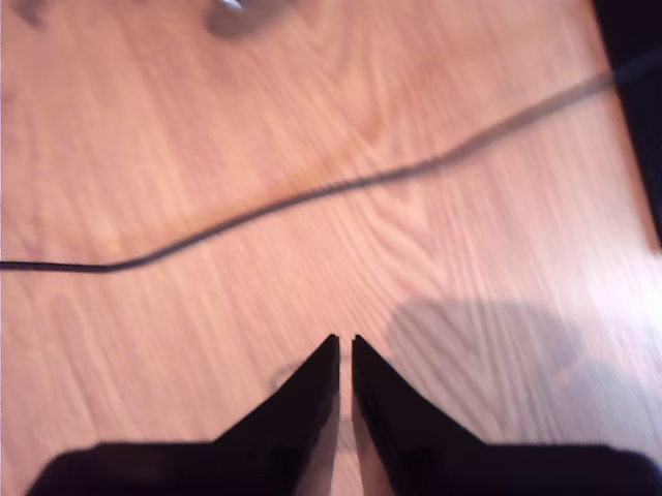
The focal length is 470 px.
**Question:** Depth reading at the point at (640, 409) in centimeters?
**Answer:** Approximately 26.4 cm.

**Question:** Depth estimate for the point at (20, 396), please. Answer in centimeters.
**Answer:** 23.7 cm, roughly.

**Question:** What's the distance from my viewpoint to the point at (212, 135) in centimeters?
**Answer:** Approximately 25.3 cm.

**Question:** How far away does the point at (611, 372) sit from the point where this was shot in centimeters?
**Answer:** About 26.4 cm.

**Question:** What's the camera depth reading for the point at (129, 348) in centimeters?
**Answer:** Close to 24.3 cm.

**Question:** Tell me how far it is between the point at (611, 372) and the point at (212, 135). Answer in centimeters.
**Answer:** Around 25.6 cm, point to point.

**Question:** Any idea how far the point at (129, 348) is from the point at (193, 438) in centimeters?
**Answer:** About 5.7 cm.

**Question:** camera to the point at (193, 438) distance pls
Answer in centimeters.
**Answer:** Looks like 24.3 cm.

